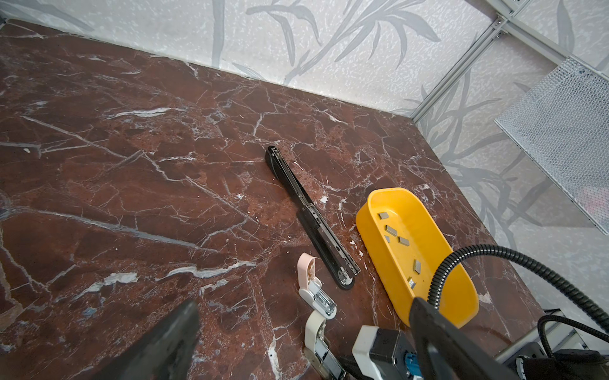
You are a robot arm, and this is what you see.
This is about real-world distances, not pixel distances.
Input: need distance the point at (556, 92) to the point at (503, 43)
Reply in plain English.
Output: Estimated: 24.9 centimeters.
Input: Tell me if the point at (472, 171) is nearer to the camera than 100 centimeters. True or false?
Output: True.
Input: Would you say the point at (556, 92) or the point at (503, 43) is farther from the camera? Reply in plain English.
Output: It would be the point at (503, 43).
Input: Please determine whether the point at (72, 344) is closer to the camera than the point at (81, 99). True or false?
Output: True.
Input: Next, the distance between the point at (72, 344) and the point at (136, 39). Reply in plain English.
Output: approx 55.9 centimeters
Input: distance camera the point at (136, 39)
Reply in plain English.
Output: Estimated at 48.6 centimeters.
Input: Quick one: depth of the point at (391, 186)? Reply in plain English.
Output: About 57.7 centimeters.
